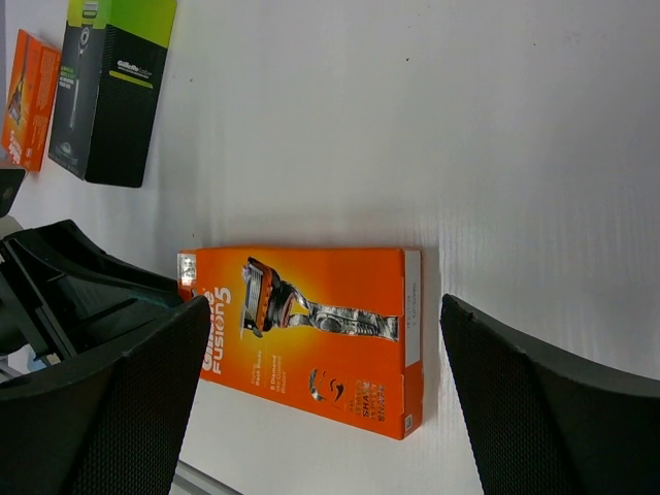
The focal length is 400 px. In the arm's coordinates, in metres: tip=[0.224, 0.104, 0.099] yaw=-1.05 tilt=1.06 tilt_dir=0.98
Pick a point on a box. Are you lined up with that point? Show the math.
Box: pixel (315, 334)
Where the gripper would land if it went straight down: (409, 292)
Gap right in the image ≈ -0.060 m
Gap up in the image ≈ -0.028 m
Image right, in the arm's axes = (cos(yaw), sin(yaw)) = (cos(-1.05), sin(-1.05)) = (0.498, -0.867)
Image up, in the arm's axes = (-sin(yaw), cos(yaw)) = (0.867, 0.498)
Move = gap right × image right + gap up × image up = -0.060 × (0.498, -0.867) + (-0.028) × (0.867, 0.498) = (-0.054, 0.038) m
Target = tip + move = (0.224, 0.104) + (-0.054, 0.038) = (0.170, 0.142) m
Distance to move = √((-0.054)² + 0.038²) = 0.066 m
Lined up (within 0.02 m)? 0.066 ≥ 0.02, so no
